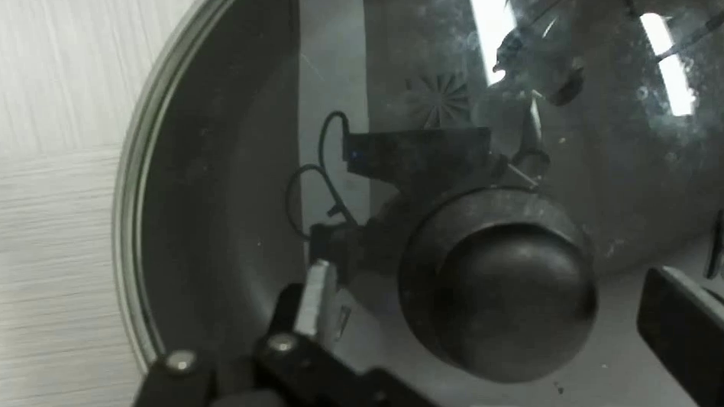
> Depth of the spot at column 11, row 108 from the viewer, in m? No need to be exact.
0.30 m.
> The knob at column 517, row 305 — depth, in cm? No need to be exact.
It's roughly 14 cm from the lens.
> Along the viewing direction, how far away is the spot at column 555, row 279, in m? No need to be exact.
0.14 m.
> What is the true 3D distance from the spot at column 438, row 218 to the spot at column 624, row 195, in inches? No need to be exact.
3 in
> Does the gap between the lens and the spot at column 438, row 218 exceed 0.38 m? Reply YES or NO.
NO.
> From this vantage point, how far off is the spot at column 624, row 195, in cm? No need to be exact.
The spot at column 624, row 195 sits about 18 cm away.
